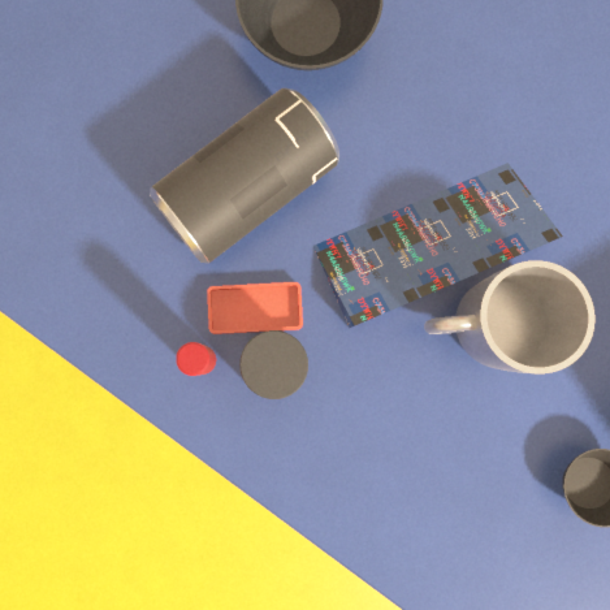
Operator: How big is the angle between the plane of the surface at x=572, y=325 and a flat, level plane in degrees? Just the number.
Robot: 89
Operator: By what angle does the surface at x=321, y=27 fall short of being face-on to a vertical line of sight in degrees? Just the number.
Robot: 0
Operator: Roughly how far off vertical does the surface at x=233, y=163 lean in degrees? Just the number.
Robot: 82
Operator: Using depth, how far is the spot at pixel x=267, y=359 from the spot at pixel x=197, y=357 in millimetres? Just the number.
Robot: 55
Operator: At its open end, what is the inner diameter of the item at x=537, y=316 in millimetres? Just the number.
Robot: 64
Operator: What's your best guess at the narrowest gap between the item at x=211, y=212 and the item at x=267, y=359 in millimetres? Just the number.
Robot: 60
